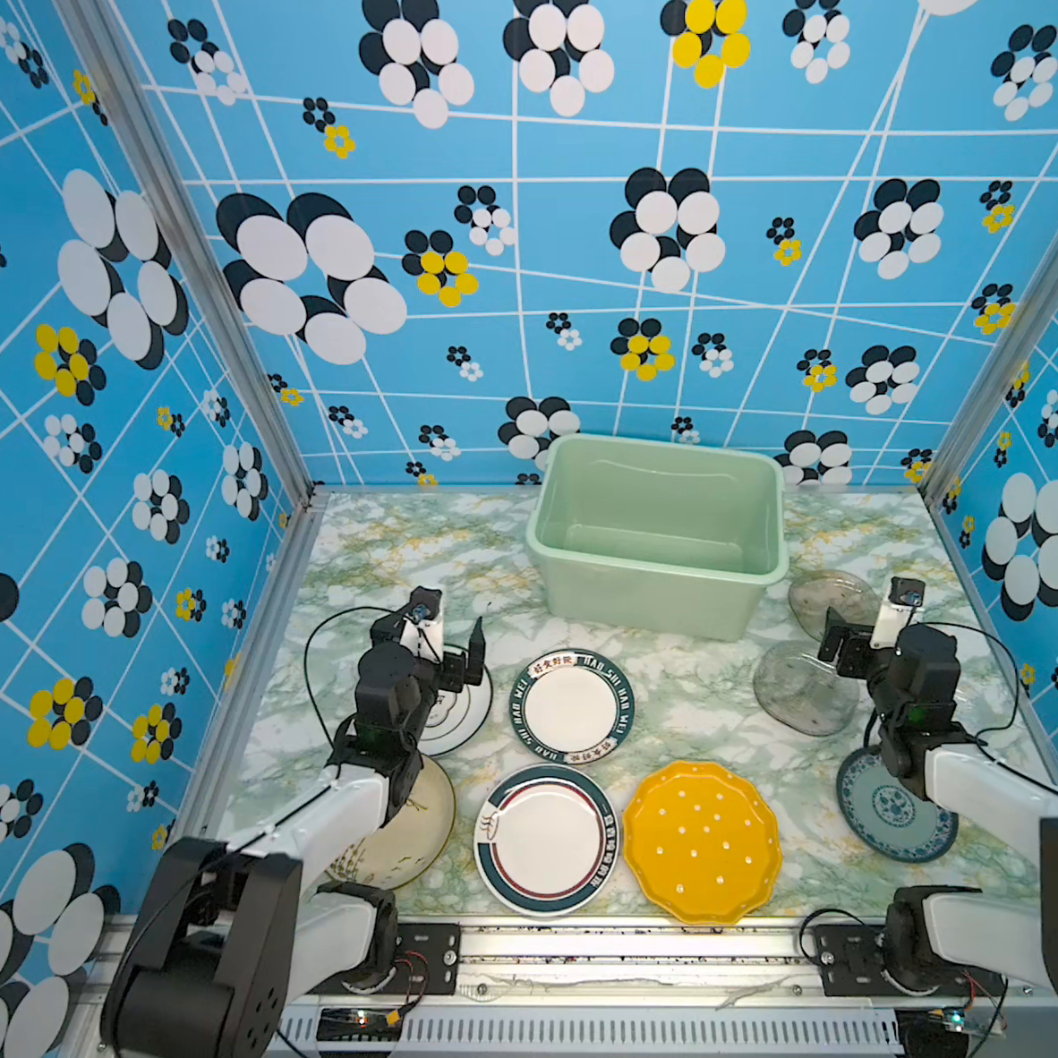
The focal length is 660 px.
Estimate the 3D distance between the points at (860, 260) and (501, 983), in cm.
103.8
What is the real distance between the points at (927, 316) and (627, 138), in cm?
52.7
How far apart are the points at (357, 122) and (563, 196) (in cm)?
26.5
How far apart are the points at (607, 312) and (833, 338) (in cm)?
36.1
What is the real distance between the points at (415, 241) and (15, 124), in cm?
42.6
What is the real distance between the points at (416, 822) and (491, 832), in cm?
10.0
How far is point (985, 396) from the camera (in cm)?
106.6
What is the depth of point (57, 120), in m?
0.673
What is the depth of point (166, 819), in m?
0.889
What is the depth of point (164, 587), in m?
0.885
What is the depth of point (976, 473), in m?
1.156
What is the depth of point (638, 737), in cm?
92.6
